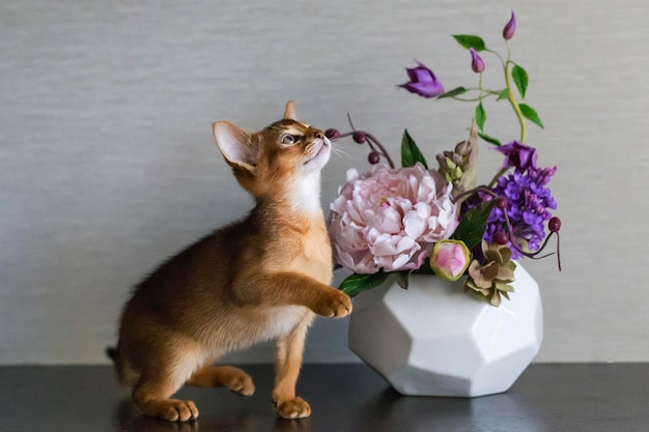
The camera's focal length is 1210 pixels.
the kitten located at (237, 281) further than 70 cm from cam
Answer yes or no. Yes
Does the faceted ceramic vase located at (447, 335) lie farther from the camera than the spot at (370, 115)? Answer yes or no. No
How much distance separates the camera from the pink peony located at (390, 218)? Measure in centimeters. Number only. 108.2
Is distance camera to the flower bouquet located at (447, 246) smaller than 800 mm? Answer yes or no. No
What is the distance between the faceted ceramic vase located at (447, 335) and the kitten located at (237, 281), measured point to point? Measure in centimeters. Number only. 19.4
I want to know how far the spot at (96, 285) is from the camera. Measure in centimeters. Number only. 129.7
